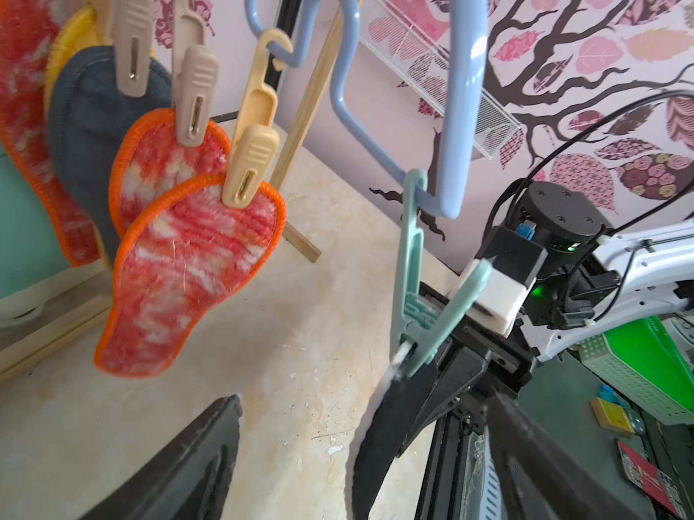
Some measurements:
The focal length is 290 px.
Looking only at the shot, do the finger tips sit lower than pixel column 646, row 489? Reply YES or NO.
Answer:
NO
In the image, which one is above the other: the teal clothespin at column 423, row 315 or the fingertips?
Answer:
the teal clothespin at column 423, row 315
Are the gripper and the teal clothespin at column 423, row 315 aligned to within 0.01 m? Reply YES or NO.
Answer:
NO
